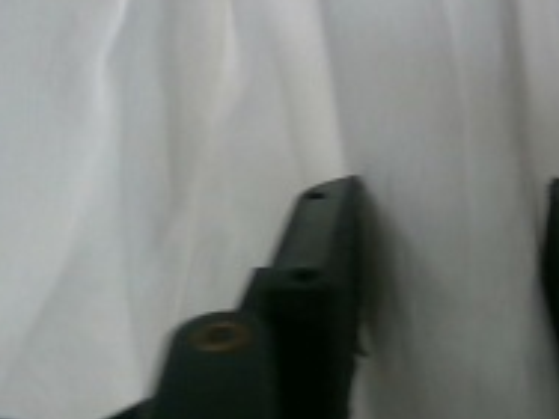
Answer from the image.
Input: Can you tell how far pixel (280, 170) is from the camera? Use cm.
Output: About 12.8cm.
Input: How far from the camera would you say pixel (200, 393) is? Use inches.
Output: Somewhere near 2.5in.
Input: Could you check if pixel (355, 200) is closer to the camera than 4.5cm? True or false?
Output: false
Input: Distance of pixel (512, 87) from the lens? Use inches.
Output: About 4.4in from the camera.
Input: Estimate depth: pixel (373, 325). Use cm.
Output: Roughly 9.8cm.
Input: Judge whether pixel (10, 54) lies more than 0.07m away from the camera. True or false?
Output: true
